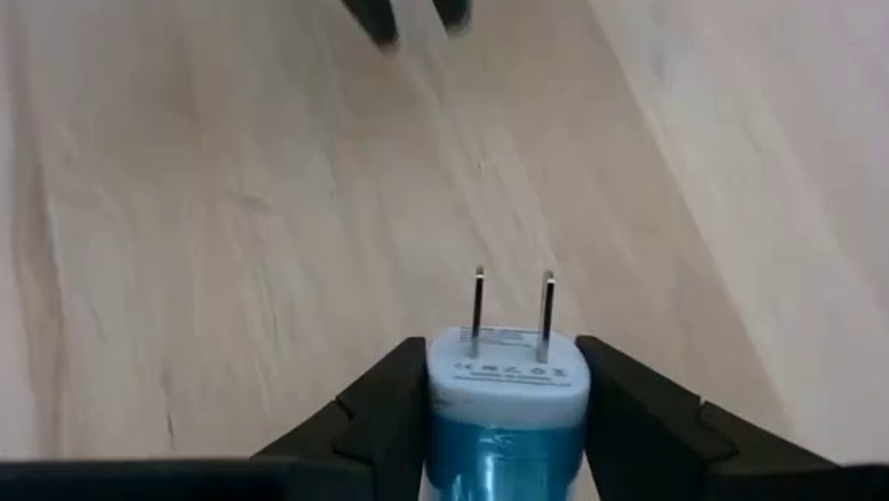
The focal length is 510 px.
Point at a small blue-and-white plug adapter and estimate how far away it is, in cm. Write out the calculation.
Position in the image: (507, 372)
Edge pixels: (432, 408), (585, 408)
Span in the image = 585 - 432 = 153 px
Actual span ≈ 2.6 cm
Distance from the camera = focal length * actual span / span in the image = 510 * 2.6 / 153 = 8.7 cm
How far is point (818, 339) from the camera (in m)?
0.153
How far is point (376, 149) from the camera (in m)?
0.156
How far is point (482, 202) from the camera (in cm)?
15.5
